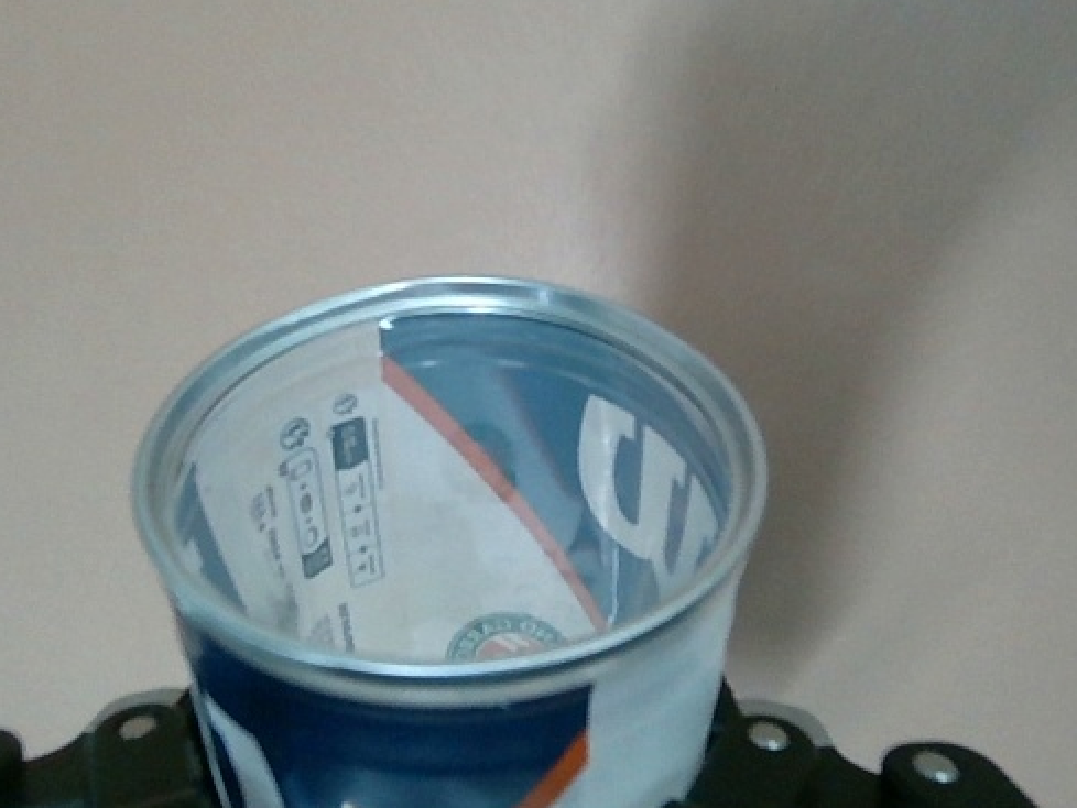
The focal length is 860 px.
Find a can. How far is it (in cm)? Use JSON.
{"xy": [448, 511], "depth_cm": 16.1}
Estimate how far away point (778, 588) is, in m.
0.27
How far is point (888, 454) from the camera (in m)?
0.25
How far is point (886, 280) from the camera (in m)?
0.23
